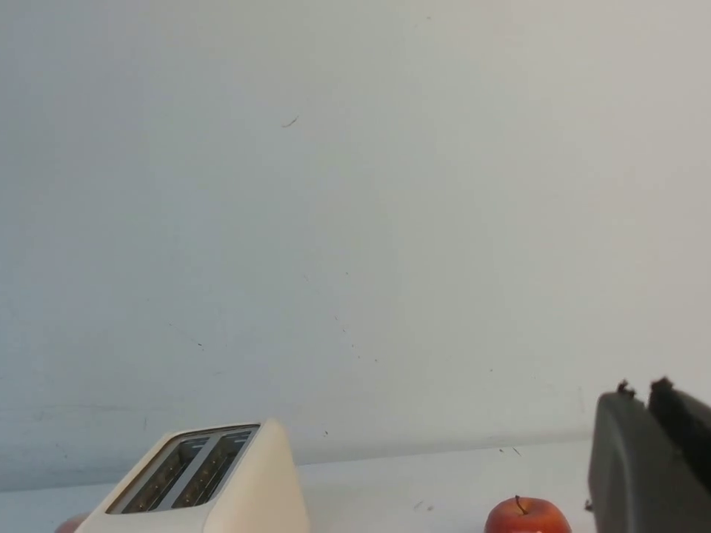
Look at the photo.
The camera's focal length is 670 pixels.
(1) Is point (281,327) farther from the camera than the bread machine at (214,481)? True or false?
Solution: True
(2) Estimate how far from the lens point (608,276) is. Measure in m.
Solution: About 0.78 m.
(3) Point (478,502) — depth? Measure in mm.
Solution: 745 mm, roughly.
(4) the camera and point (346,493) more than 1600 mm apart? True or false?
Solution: False
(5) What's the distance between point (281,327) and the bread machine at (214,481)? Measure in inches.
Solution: 12 in or so.
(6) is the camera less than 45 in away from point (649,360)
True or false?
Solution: True
